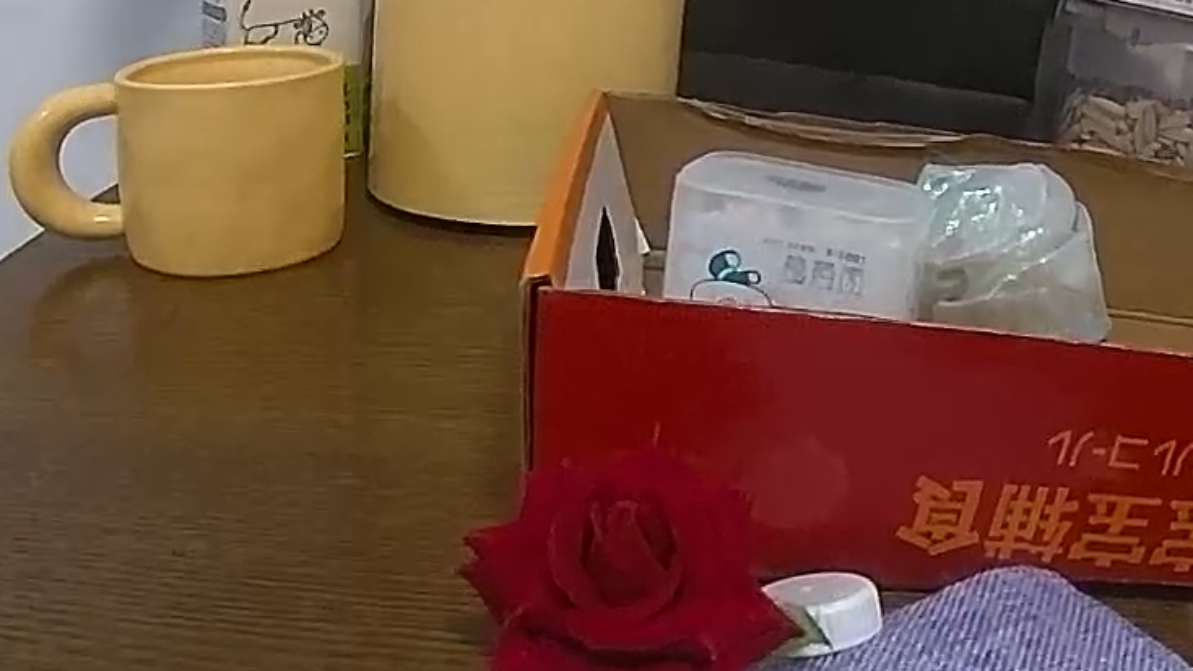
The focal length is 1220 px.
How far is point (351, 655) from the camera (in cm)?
24.9
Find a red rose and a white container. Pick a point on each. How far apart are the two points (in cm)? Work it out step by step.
Red rose: at (620, 587), depth ≈ 21.4 cm
White container: at (754, 228), depth ≈ 28.8 cm
Gap in the image plane ≈ 8.6 cm
Depth gap = 28.8 - 21.4 = 7.4 cm
Straight-line distance = √(gap in the image plane² + depth gap²) = √(8.6² + 7.4²) = 11.3 cm
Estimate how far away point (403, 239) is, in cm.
48.1
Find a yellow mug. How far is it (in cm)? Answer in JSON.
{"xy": [231, 140], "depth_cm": 40.3}
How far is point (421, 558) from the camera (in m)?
0.284
